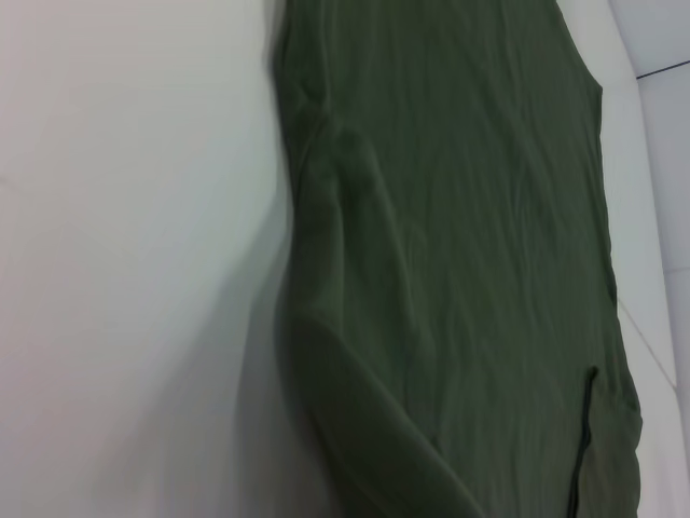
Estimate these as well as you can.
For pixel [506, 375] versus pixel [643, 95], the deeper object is pixel [643, 95].
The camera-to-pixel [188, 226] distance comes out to 19.6 centimeters.
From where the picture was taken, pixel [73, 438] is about 15.3 centimeters away.
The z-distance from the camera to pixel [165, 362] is 18.0 centimeters.
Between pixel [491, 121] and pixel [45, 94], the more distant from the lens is pixel [491, 121].
